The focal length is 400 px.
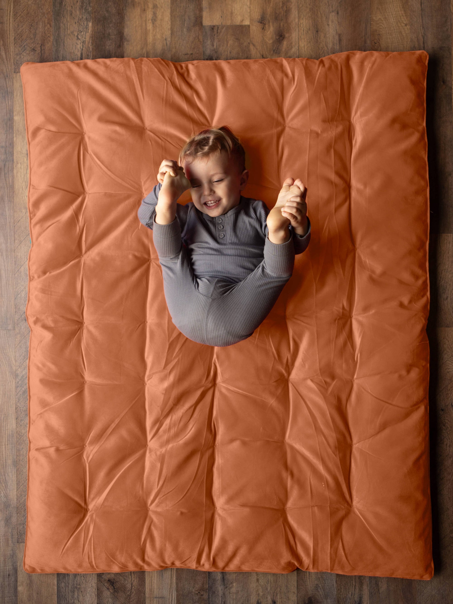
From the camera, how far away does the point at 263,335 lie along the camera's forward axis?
1.21 m

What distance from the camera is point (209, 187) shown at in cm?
111

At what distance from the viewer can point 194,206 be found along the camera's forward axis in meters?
1.19

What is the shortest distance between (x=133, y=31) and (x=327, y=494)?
5.30ft

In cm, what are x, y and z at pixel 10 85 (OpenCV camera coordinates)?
(-74, -74, 136)

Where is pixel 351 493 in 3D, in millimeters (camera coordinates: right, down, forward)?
(374, 571, 1187)

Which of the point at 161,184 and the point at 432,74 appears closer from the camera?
the point at 161,184

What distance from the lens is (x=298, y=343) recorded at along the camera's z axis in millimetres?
1213

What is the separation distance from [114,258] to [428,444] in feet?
3.66

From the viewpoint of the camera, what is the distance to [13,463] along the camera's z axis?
1.33 metres

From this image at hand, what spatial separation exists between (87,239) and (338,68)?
937 mm

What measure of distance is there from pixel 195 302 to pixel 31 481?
0.74m

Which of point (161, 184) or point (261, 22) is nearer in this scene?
point (161, 184)

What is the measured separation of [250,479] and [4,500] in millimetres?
839

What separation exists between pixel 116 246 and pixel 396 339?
0.90m

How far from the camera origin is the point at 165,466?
118 centimetres

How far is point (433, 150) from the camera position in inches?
52.0

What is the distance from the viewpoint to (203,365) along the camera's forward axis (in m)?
1.20

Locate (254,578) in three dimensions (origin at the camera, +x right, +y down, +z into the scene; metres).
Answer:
(0.09, 0.88, 1.27)

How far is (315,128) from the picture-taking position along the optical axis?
4.00 ft
